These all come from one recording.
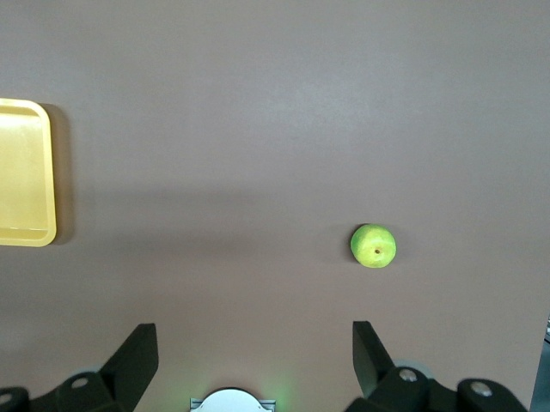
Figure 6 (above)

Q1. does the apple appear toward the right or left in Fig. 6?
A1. Right.

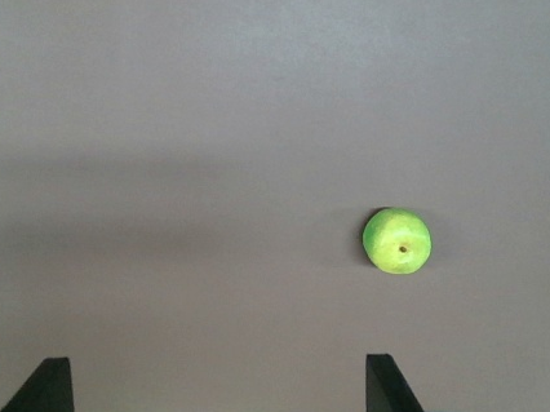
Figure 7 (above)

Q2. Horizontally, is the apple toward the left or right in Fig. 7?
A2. Right.

